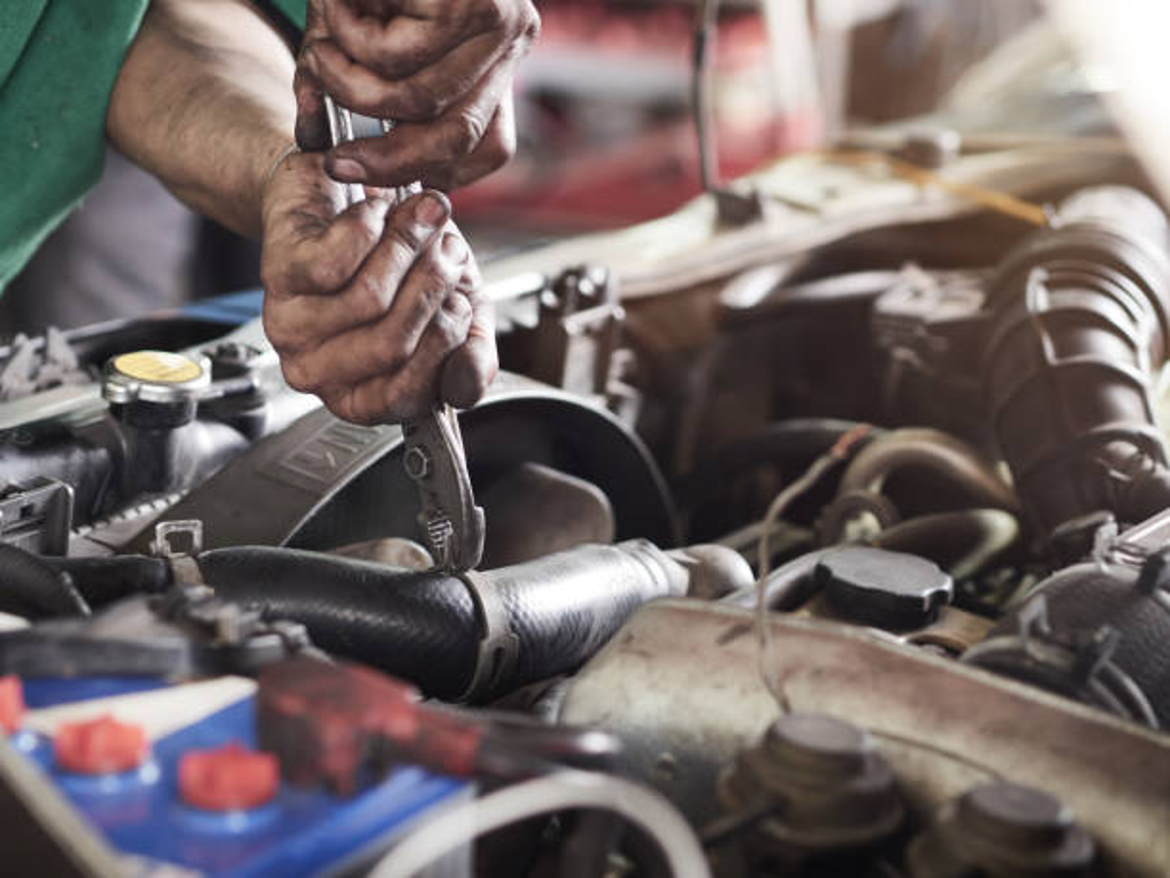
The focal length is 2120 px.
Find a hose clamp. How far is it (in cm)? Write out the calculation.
Position in the image: (490, 637)
Edge pixels: (484, 576), (492, 691)
Size in pixels = √((492 − 484)² + (691 − 576)²) = 115 px
Real size ≈ 4.8 cm
Depth = focal length × real size ÷ size in pixels = 2120 × 4.8 ÷ 115 = 88.5 cm
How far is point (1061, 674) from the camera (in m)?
0.799
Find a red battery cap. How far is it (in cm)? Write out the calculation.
Position in the image: (228, 779)
Edge pixels: (180, 779), (280, 777)
Size in pixels = √((280 − 180)² + (779 − 777)²) = 100 px
Real size ≈ 3.2 cm
Depth = focal length × real size ÷ size in pixels = 2120 × 3.2 ÷ 100 = 67.8 cm
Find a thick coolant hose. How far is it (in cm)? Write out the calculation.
Position in the image: (448, 607)
Edge pixels: (218, 595), (681, 592)
Size in pixels = √((681 − 218)² + (595 − 592)²) = 463 px
Real size ≈ 19.0 cm
Depth = focal length × real size ÷ size in pixels = 2120 × 19.0 ÷ 463 = 87.0 cm
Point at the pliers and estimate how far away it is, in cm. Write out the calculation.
Position in the image: (429, 429)
Edge pixels: (329, 96), (463, 570)
Size in pixels = √((463 − 329)² + (570 − 96)²) = 493 px
Real size ≈ 21.4 cm
Depth = focal length × real size ÷ size in pixels = 2120 × 21.4 ÷ 493 = 92.0 cm
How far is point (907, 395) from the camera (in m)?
1.338
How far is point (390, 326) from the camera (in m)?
0.919
